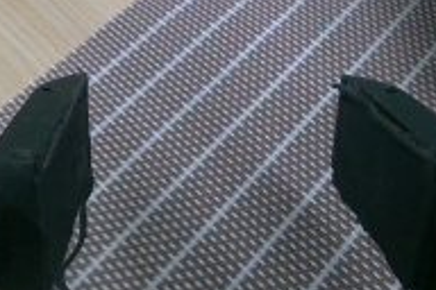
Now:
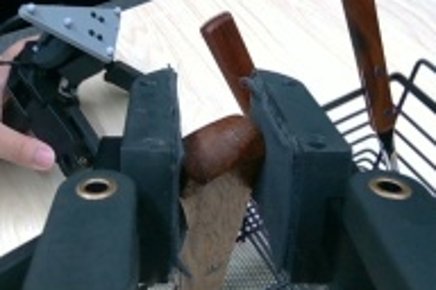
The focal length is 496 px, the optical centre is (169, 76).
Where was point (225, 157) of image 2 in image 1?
moved
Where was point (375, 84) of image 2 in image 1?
out of view
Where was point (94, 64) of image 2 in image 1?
out of view
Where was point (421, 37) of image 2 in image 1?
out of view
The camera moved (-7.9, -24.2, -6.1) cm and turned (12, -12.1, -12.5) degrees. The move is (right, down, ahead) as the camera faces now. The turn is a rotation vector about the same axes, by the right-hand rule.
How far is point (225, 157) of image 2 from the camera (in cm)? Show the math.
Same point in image 1: it moved, so can't triangulate
Depth by eye: about 9.2 cm
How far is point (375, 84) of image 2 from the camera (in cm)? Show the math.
Same point in image 1: out of view, so can't triangulate
Depth by eye: about 26.7 cm
